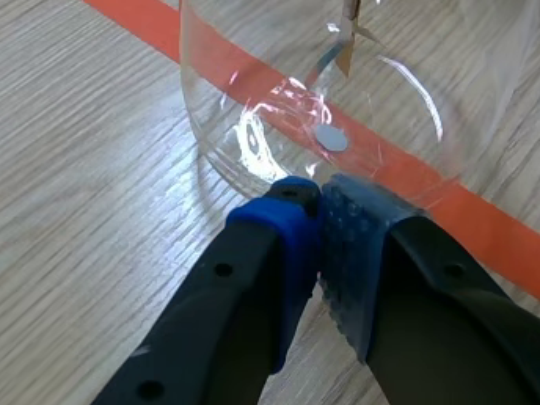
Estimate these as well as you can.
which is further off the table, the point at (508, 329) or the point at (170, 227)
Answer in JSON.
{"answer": "point at (508, 329)"}

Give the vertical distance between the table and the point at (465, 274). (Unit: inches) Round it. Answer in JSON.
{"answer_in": 3}

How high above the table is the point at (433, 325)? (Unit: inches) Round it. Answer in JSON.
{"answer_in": 3}

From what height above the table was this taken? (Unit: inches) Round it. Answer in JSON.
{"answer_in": 6}

